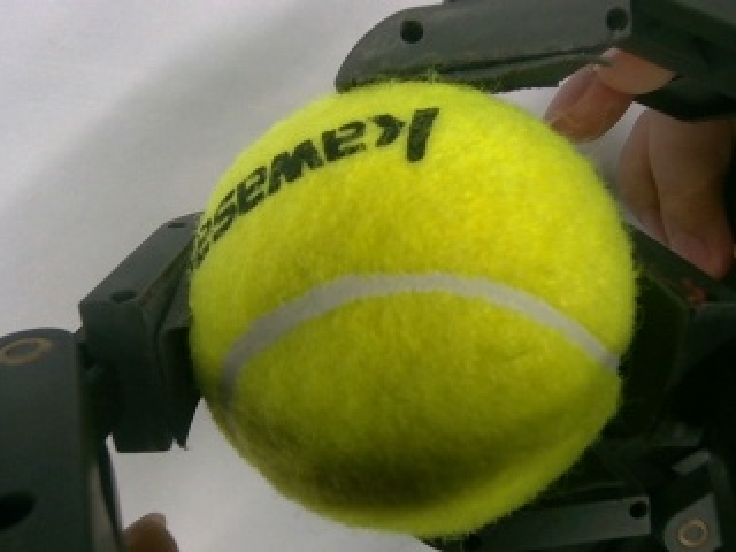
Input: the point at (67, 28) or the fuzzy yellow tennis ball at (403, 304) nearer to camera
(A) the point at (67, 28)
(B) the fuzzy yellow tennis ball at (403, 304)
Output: B
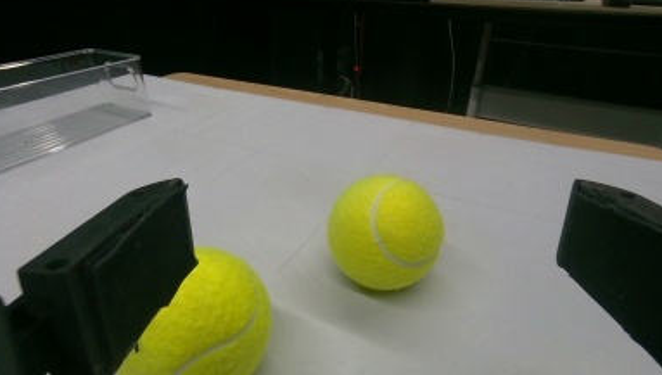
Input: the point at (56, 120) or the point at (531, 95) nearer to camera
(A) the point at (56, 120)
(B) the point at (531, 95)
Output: A
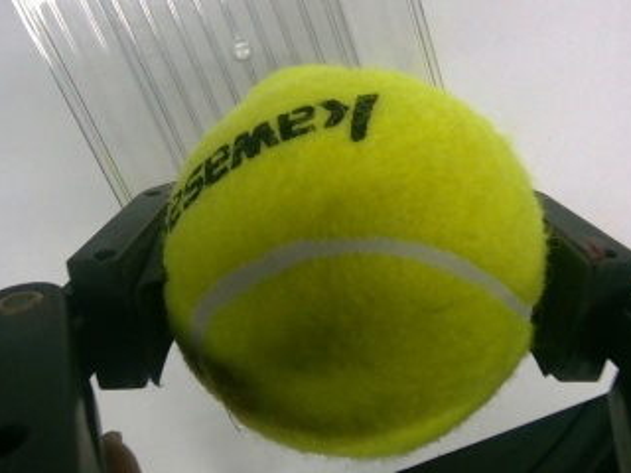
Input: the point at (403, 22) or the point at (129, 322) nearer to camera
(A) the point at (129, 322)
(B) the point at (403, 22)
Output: A
